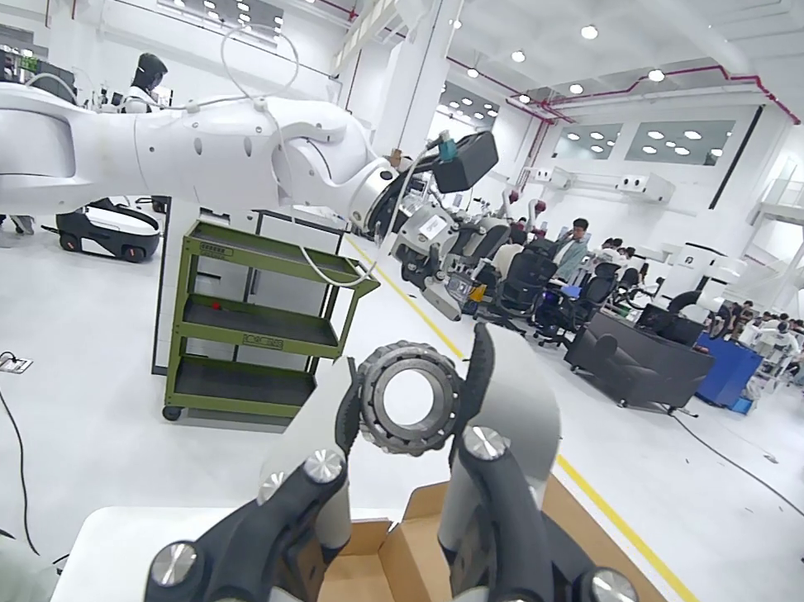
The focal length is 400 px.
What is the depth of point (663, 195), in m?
5.079
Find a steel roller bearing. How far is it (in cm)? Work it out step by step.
Location: (398, 357)
Edges: (409, 343), (409, 454)
Apparent span = 454 - 343 = 111 px
Actual span ≈ 3.4 cm
Depth = focal length × actual span / apparent span = 400 × 3.4 / 111 = 12.3 cm
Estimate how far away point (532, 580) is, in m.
0.061
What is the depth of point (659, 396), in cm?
291.0
